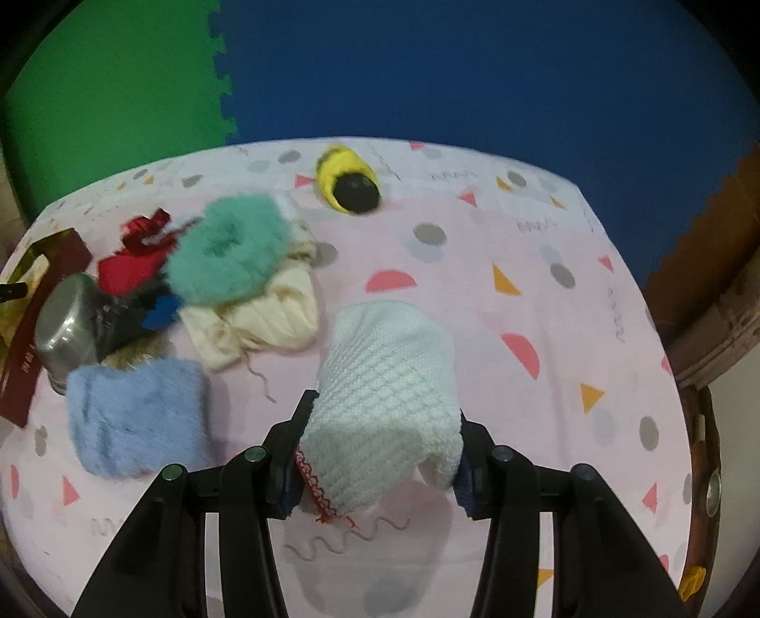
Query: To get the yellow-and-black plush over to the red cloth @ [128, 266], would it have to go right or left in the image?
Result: Left
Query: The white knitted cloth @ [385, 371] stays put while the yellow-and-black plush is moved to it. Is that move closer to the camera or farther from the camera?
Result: Closer
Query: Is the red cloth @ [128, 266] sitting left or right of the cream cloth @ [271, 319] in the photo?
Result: Left
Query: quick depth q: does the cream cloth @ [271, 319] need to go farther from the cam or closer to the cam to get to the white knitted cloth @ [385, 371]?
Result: Closer
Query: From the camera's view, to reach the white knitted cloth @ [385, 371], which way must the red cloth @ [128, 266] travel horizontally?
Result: Right
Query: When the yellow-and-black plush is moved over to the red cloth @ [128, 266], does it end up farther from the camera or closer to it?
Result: Closer
